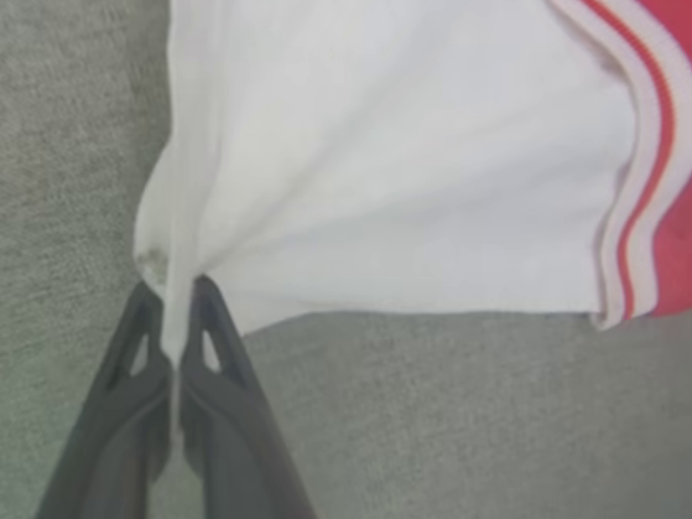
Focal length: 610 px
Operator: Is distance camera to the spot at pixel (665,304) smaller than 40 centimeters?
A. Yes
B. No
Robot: A
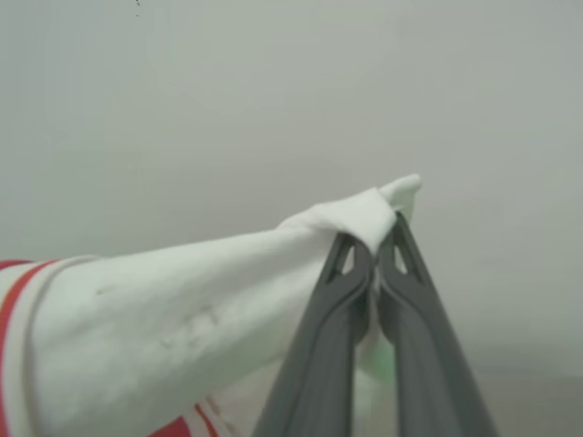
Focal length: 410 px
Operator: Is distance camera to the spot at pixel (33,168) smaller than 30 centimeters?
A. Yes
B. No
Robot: B
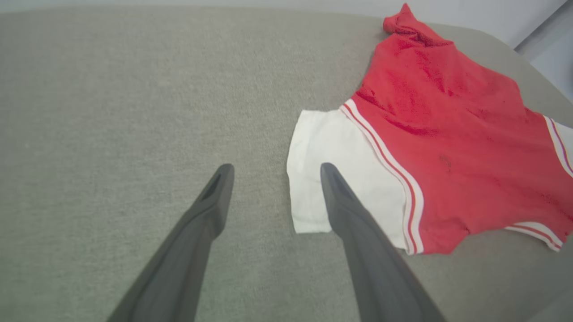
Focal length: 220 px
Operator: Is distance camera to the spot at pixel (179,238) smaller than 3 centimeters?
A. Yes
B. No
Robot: B
